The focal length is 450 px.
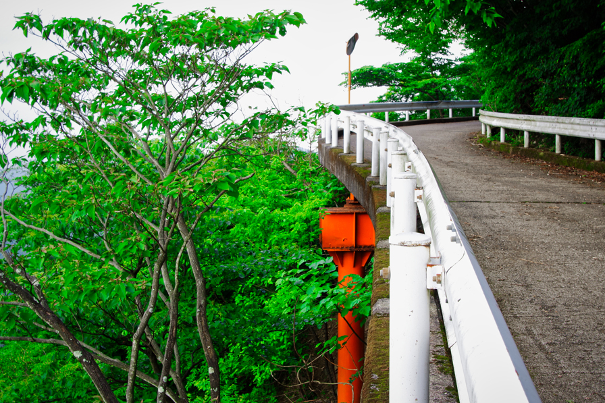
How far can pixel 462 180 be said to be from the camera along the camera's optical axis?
275 inches

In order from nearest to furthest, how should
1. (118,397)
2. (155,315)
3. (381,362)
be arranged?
1. (381,362)
2. (155,315)
3. (118,397)

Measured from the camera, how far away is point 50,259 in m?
6.48

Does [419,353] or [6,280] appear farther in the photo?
[6,280]

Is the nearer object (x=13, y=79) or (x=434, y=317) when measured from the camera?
(x=434, y=317)

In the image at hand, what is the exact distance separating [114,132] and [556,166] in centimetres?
774

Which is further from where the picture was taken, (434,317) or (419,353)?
(434,317)

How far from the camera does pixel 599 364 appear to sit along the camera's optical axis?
2265 millimetres

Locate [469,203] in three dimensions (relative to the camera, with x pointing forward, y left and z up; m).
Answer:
(5.50, -2.06, -0.02)

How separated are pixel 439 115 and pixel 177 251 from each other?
65.0ft

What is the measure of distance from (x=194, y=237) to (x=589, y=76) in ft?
28.4

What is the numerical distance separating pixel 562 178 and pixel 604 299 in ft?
15.7

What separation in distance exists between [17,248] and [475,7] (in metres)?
7.87

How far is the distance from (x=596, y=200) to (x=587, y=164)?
7.88ft

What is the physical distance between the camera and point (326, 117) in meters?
10.2

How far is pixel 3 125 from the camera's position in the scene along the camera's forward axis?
6.04m

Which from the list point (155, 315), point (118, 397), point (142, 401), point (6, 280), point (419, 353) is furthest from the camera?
point (118, 397)

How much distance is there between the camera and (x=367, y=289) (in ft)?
14.0

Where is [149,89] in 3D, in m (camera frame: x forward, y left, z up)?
(6.98, 2.38, 1.75)

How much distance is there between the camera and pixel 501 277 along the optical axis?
3.33 metres

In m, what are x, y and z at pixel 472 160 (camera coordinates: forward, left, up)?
(9.28, -3.54, 0.86)

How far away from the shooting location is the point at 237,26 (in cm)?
587

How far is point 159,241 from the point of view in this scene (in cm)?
602
